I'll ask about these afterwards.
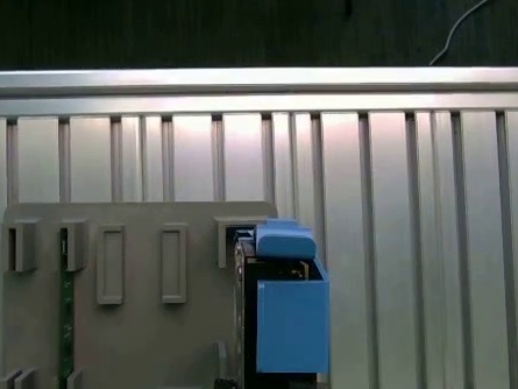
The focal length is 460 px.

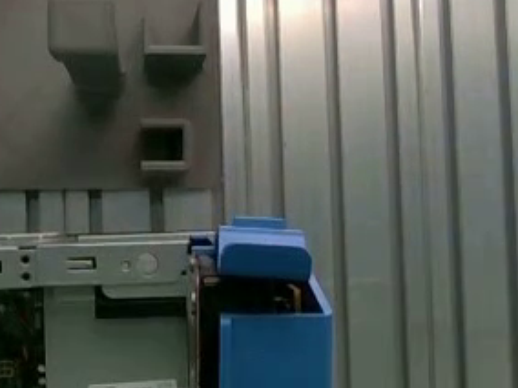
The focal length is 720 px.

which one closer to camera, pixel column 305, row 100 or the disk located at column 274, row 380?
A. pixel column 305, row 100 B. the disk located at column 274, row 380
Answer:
B
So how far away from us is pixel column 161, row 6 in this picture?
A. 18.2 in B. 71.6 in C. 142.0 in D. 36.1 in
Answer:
A
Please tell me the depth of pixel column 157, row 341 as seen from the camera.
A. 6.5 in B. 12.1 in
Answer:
B
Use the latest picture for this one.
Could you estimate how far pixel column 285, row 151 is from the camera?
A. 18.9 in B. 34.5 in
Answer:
A
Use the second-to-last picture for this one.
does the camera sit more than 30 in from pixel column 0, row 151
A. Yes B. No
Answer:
B
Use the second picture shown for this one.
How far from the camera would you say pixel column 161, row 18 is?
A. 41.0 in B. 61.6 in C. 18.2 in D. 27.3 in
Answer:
C
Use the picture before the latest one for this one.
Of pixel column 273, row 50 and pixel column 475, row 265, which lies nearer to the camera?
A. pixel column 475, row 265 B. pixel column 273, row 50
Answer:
A
